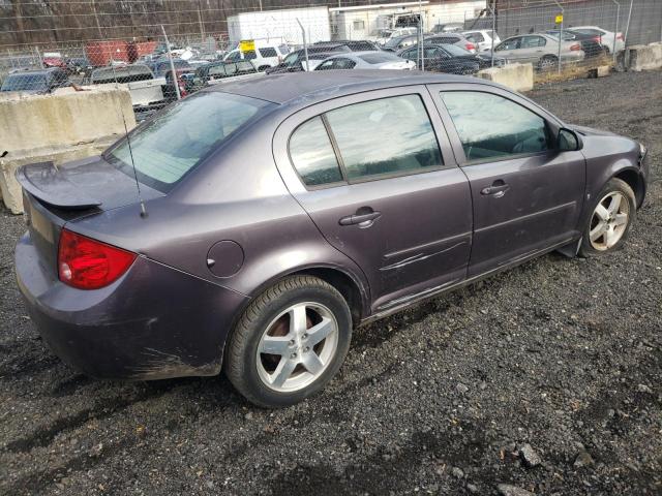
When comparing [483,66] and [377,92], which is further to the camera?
[483,66]

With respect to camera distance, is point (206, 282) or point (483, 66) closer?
point (206, 282)

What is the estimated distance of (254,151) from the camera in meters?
2.53

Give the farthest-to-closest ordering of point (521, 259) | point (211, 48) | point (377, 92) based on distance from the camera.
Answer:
1. point (211, 48)
2. point (521, 259)
3. point (377, 92)

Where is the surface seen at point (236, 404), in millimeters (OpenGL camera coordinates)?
(-497, -823, -2781)

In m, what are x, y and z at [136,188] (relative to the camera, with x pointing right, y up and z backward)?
(-0.94, 0.29, -2.55)

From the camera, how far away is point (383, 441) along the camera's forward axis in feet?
8.21

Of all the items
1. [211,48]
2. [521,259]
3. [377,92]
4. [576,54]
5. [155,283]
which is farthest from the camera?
[576,54]

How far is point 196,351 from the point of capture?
2.44 metres

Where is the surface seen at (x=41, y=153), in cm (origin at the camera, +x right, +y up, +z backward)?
(-337, 110, -616)

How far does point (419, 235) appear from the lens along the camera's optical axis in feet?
9.78

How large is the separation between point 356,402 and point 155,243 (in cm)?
132

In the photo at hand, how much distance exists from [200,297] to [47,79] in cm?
1297

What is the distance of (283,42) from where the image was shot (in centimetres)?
1728

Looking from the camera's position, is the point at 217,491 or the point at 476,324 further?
the point at 476,324

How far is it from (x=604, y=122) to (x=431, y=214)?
794 cm

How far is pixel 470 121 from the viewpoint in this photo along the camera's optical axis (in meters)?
3.27

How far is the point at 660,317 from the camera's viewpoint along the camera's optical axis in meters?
3.38

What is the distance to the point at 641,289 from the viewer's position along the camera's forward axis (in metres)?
3.75

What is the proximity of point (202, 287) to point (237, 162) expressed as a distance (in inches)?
24.1

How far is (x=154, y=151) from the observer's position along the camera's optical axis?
2.94 m

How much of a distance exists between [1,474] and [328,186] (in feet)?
6.59

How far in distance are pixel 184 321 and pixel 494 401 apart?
1611 millimetres
